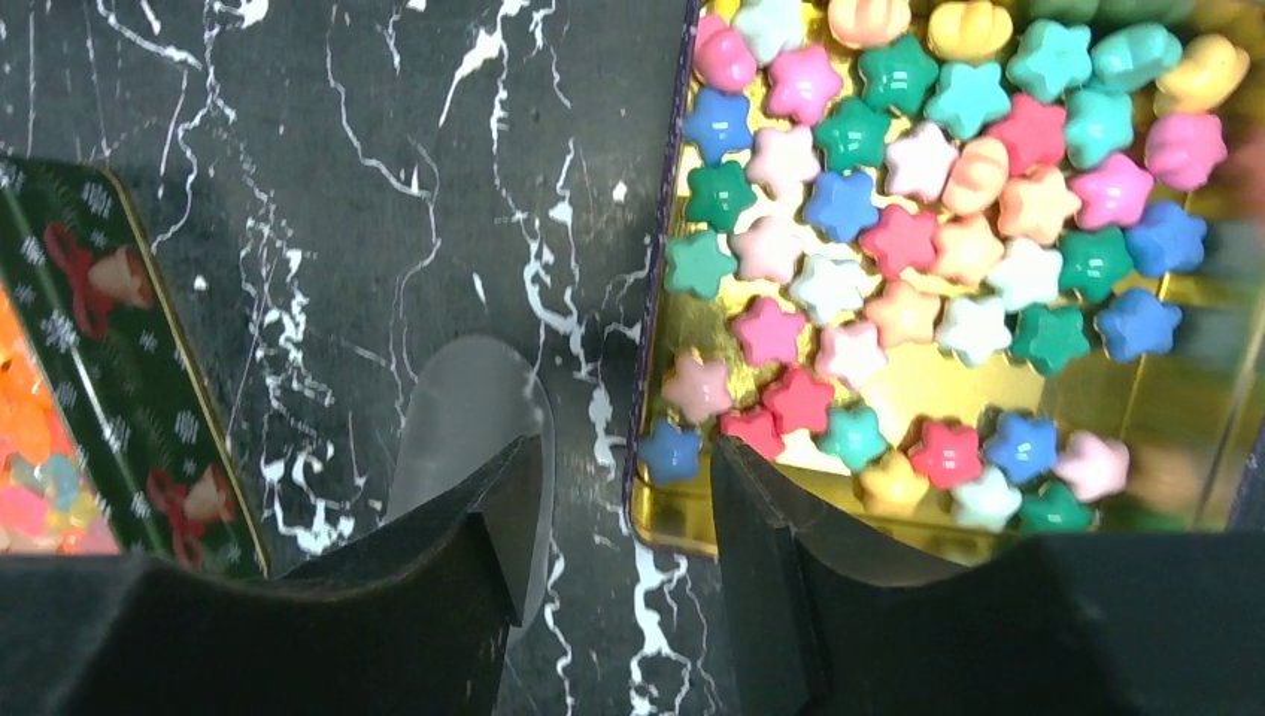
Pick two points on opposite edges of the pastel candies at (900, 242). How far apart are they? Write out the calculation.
Physical size ≈ 2.4 cm
Edges: (858, 240), (934, 244)
Size in pixels = √((934 - 858)² + (244 - 240)²) = 76 px
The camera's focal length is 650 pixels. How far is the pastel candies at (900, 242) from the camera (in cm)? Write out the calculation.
Distance = focal length · physical size / size in pixels = 650 · 2.4 / 76 = 20.5 cm
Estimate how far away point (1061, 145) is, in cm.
19.6
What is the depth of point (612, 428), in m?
0.238
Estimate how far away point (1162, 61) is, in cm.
18.6
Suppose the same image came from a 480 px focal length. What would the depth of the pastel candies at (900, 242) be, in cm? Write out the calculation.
Distance = focal length · physical size / size in pixels = 480 · 2.4 / 76 = 15.2 cm
